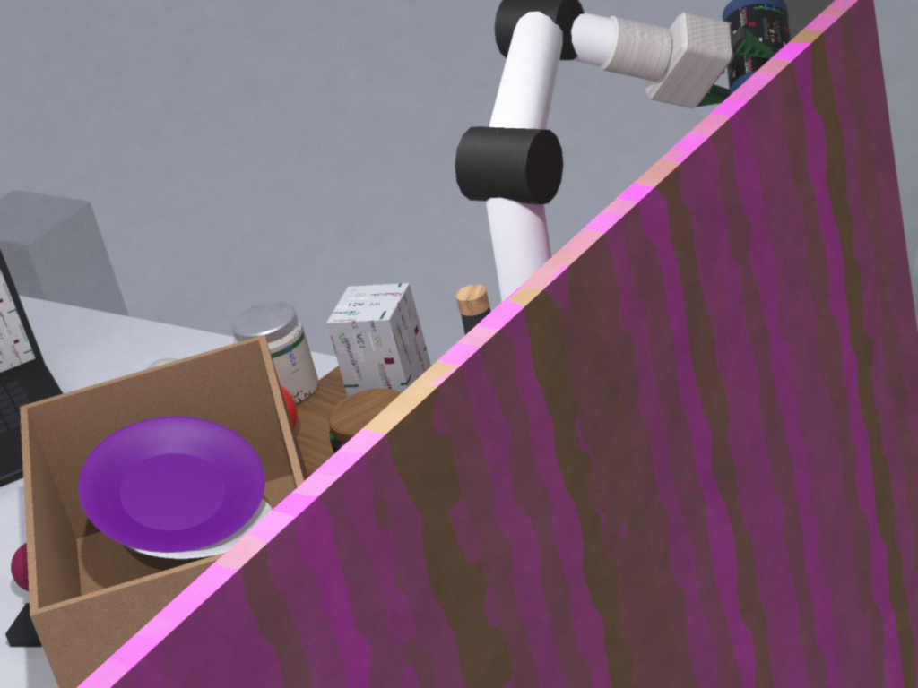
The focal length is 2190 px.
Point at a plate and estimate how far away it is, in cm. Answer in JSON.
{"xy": [171, 484], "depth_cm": 219.1}
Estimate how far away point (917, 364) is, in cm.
204.5
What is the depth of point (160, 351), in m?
2.649
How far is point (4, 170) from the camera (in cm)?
513.3
